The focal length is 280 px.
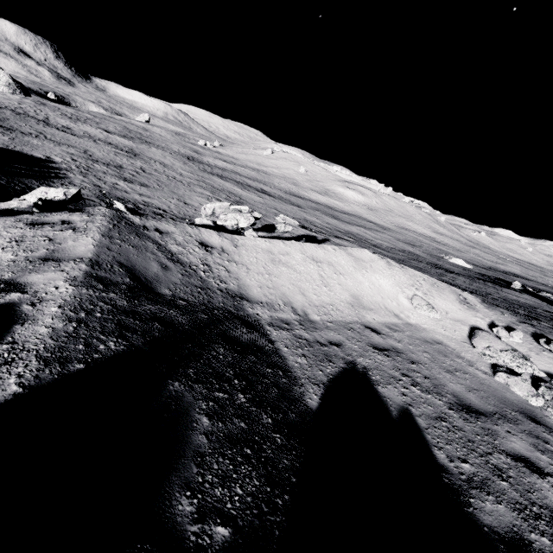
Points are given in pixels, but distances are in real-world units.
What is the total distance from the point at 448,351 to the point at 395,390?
3.73 meters

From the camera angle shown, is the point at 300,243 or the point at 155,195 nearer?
the point at 300,243

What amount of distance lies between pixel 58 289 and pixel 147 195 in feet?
96.7

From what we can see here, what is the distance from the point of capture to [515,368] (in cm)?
798

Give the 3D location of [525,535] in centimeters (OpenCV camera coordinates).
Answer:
(330, 343, 366)

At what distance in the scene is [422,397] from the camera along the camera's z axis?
5859 mm

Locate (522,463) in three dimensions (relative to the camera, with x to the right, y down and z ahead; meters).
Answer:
(4.33, 3.30, 4.87)

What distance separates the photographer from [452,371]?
7262mm

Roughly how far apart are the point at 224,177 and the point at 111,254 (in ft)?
200

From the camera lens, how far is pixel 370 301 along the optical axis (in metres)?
9.80

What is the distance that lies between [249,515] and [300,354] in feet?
11.6

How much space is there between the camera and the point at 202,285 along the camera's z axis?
22.9ft

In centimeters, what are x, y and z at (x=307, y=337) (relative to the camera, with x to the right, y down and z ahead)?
(76, 151, 686)

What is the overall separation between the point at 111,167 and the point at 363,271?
38.6 meters

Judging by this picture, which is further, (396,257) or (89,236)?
(396,257)

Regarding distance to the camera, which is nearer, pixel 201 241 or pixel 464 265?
pixel 201 241

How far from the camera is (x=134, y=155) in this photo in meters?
49.4

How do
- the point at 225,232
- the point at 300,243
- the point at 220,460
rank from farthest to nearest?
the point at 225,232
the point at 300,243
the point at 220,460

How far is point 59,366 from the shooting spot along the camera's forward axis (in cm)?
318

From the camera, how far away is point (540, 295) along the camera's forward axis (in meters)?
45.4

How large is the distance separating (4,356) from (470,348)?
35.9ft

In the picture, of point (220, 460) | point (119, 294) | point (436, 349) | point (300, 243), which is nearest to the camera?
point (220, 460)

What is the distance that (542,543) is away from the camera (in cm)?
363
